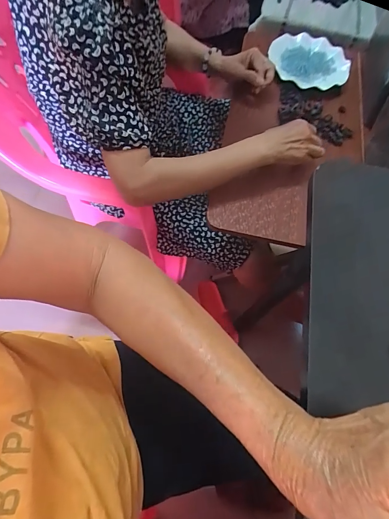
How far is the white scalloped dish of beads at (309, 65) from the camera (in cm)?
71.5
